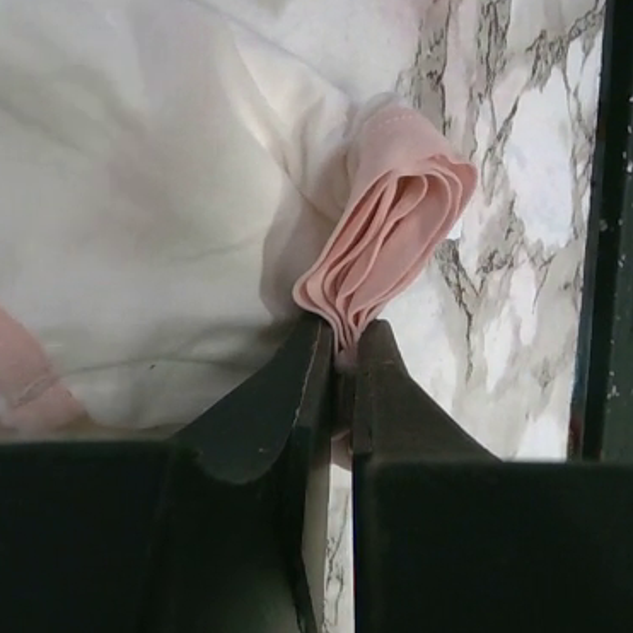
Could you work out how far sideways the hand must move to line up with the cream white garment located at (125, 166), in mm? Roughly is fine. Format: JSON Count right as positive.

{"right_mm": -35}

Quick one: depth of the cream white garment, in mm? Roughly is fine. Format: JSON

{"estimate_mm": 113}

